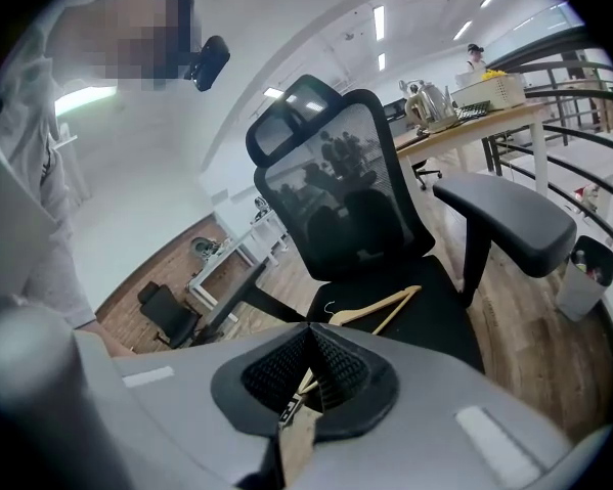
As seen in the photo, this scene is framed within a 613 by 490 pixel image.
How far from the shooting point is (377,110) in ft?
1.100

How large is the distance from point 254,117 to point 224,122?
2.216m

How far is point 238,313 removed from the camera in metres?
1.979

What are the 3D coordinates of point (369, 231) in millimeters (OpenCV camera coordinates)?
(210, -44, 489)

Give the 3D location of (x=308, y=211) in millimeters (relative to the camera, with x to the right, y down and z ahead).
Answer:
(7, -120, 542)

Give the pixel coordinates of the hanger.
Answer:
(378, 307)

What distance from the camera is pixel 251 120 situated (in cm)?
313.8

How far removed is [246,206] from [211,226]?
0.819 meters

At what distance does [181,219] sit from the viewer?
6.922 ft

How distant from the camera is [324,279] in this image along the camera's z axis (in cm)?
64.9

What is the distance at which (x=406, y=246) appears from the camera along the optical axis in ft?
1.509

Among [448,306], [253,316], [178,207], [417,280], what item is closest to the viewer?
[448,306]

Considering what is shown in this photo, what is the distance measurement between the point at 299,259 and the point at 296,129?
1.927 m

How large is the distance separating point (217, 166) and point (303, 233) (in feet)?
10.402

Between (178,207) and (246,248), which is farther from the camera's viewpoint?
(246,248)

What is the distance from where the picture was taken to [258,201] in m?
3.078

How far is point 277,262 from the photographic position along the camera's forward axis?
260.6 centimetres
